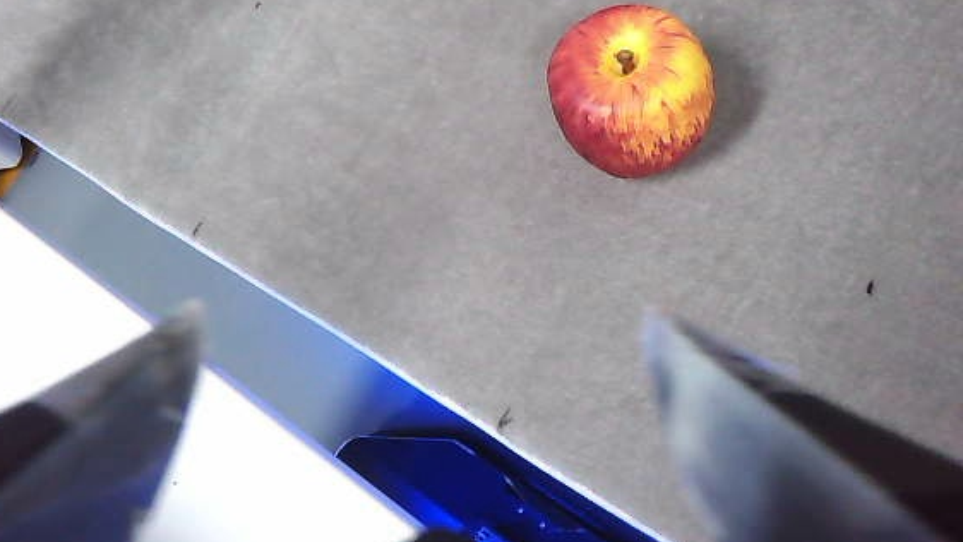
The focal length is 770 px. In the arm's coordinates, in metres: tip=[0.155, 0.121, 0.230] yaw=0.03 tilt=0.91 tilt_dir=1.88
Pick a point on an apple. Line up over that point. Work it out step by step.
Apple: at (629, 71)
Going straight down, the gripper lands at: (603, 488)
Offset right in the picture ~ 0.036 m
Offset up in the picture ~ 0.158 m
Picture right, in the arm's axes = (cos(yaw), sin(yaw)) = (cos(0.03), sin(0.03)) = (1.000, 0.030)
Picture up, in the arm's axes = (-sin(yaw), cos(yaw)) = (-0.030, 1.000)
Move = offset right * picture right + offset up * picture up = 0.036 * (1.000, 0.030) + 0.158 * (-0.030, 1.000) = (0.031, 0.159) m
Goal = tip + move = (0.155, 0.121) + (0.031, 0.159) = (0.186, 0.280) m
Length of the move = sqrt(0.031**2 + 0.159**2) = 0.162 m
Already lined up (within 0.02 m)? 0.162 >= 0.02, so no
